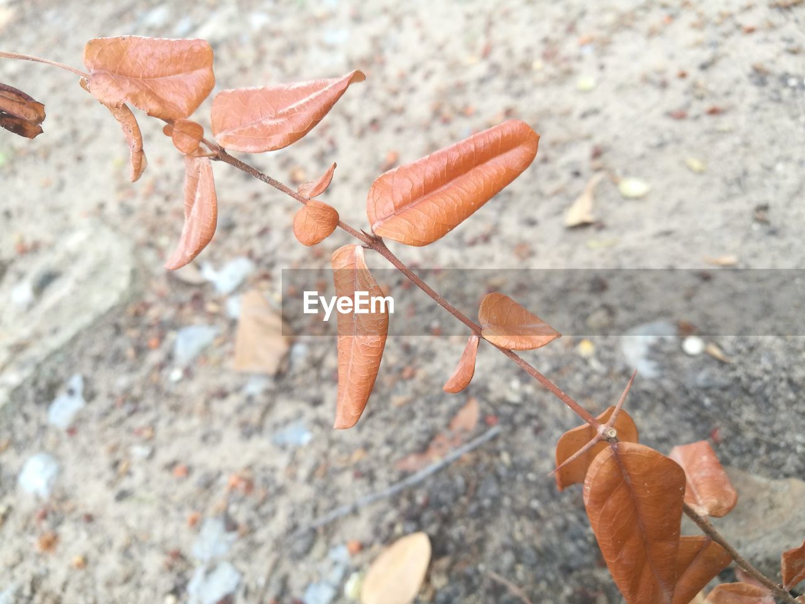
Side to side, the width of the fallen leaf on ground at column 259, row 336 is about 0.02 metres.
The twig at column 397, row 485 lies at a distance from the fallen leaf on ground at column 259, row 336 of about 0.08 metres.
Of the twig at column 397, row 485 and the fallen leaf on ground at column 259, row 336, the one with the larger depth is the fallen leaf on ground.
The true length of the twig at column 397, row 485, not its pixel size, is 0.08 metres.
